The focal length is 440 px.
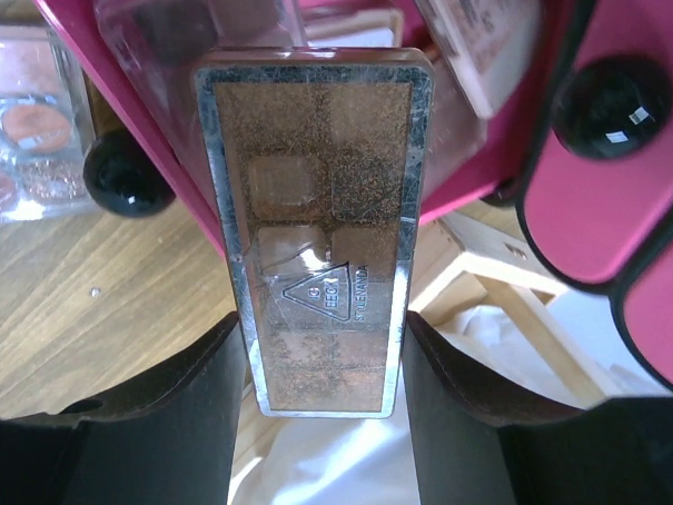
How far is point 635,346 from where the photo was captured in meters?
0.171

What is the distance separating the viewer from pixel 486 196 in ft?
0.753

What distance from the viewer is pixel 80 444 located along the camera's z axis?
0.051 m

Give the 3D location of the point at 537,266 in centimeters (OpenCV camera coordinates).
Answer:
(16.8, 1.2, 36.0)

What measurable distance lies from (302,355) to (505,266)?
201mm

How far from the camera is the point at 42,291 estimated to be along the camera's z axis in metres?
0.197

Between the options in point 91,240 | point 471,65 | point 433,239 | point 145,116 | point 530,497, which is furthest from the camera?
point 433,239

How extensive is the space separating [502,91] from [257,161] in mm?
123

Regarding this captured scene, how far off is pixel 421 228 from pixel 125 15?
196mm

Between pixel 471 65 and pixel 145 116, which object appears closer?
pixel 145 116

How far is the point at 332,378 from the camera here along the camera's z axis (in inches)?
5.71

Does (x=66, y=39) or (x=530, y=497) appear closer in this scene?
(x=530, y=497)

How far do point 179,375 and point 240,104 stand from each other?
0.057 meters

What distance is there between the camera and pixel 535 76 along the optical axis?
187mm

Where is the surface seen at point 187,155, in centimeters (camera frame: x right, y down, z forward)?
(-4.8, -3.1, 14.1)

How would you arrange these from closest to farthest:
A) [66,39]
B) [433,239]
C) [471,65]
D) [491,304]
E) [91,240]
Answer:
[66,39] → [471,65] → [91,240] → [433,239] → [491,304]

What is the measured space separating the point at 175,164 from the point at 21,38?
0.175 feet

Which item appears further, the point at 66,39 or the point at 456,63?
the point at 456,63

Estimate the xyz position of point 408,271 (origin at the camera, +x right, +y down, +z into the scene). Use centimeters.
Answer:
(2.0, 0.5, 11.9)

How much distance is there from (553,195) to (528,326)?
0.158 m

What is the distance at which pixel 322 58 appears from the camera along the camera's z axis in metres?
0.088

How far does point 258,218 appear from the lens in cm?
10.9

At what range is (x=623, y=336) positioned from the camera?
175 mm
